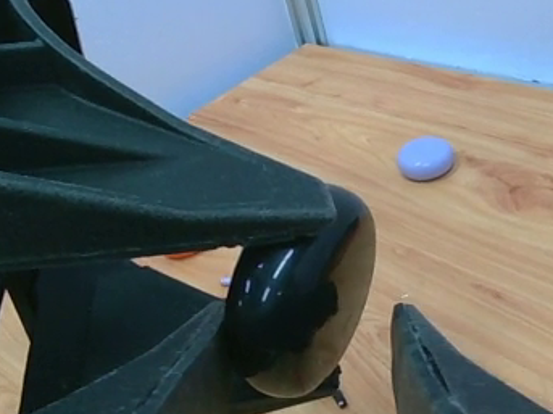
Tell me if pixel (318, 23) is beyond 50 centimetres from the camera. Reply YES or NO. YES
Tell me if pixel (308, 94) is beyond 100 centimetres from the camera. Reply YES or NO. NO
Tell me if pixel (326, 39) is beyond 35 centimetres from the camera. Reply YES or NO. YES
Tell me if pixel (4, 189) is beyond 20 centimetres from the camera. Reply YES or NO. NO
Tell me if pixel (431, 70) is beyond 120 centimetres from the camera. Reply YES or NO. NO
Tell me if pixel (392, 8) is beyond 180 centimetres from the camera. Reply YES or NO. NO
